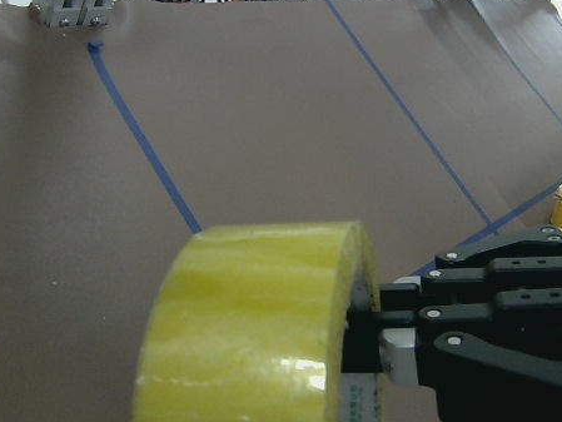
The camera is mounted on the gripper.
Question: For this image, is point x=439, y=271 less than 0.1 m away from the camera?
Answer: no

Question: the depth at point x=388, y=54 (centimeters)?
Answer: It's 84.5 cm away.

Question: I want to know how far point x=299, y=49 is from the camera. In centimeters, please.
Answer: Estimated at 73.8 cm.

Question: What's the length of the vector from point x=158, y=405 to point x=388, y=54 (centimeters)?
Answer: Approximately 77.4 cm.

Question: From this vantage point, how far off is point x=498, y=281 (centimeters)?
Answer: 22.3 cm from the camera.

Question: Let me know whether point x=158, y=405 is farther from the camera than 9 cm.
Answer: yes

